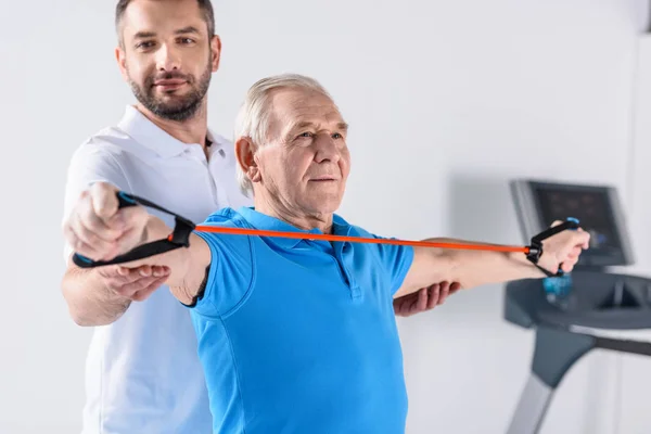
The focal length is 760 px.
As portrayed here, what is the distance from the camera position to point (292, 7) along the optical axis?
2.83m

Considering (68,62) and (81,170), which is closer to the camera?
(81,170)

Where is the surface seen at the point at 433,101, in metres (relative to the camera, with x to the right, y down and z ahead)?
(0.46, -0.49, 3.26)

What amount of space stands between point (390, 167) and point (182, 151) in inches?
58.4

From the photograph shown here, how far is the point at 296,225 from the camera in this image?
5.36 feet

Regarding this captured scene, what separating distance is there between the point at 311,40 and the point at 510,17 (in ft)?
3.73

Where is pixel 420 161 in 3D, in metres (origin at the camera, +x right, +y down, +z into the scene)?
(0.41, -0.24, 3.26)

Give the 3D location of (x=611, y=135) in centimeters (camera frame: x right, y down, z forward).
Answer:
(148, -42, 394)

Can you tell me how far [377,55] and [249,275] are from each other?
1.83 meters

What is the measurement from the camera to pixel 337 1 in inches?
117

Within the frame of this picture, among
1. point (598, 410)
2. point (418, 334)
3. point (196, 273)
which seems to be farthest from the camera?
point (598, 410)

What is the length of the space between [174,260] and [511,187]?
233 cm

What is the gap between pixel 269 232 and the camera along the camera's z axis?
4.39 ft

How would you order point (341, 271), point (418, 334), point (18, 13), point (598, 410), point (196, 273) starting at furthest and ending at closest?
point (598, 410), point (418, 334), point (18, 13), point (341, 271), point (196, 273)

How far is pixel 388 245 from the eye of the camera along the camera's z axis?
180cm

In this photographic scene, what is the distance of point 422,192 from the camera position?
3299 mm

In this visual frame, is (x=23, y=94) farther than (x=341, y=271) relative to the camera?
Yes

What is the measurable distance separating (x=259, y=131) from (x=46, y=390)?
4.12 ft

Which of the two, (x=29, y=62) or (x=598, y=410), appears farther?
(x=598, y=410)

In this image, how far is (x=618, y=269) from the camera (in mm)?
3852

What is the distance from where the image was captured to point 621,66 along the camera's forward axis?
12.9ft

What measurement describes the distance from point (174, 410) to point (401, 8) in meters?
2.02

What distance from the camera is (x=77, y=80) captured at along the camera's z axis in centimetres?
236
